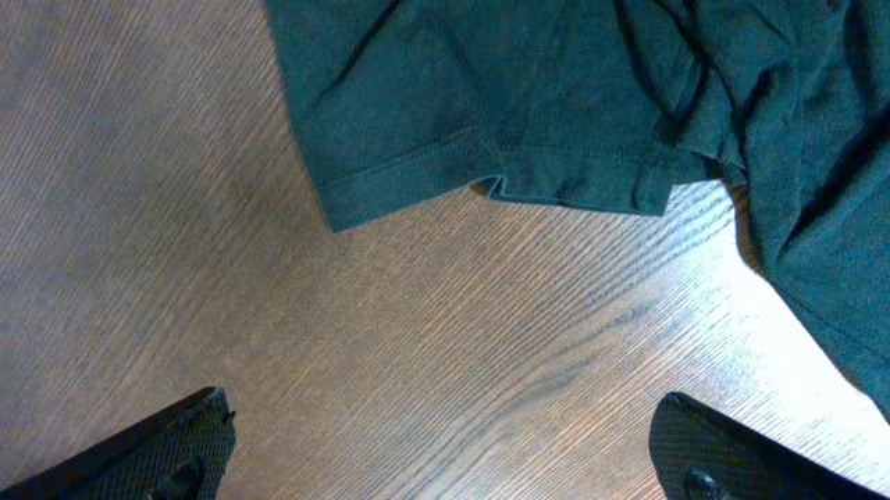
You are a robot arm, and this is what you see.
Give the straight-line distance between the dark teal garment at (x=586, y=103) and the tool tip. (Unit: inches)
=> The gap is 6.1 inches.
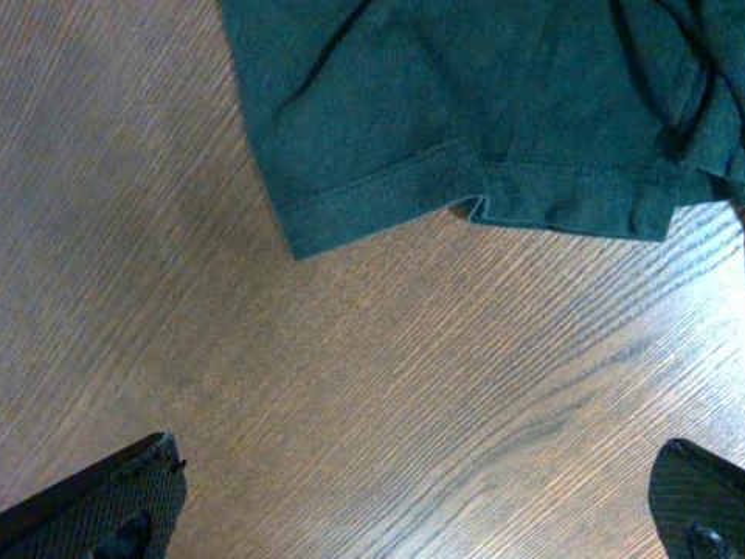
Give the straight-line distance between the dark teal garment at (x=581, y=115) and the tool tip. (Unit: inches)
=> The gap is 6.1 inches.
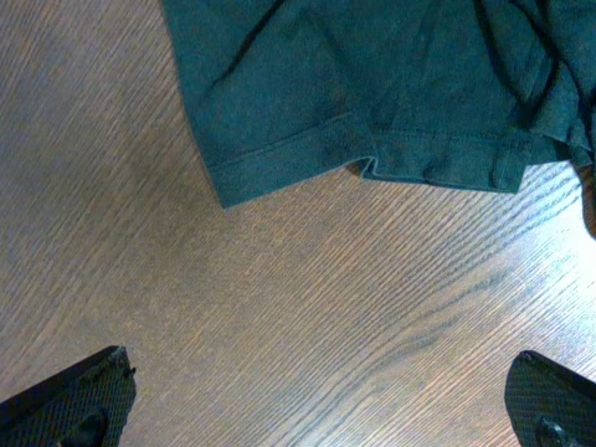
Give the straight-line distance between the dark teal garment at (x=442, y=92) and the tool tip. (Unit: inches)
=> The gap is 6.1 inches.
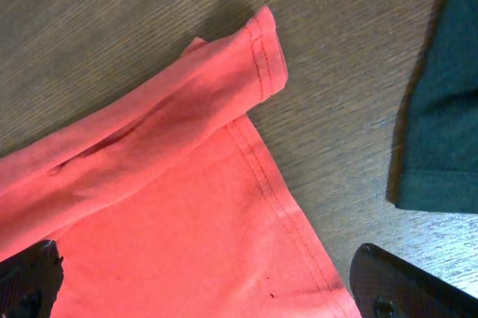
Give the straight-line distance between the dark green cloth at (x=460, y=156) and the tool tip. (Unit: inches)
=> The gap is 6.2 inches.
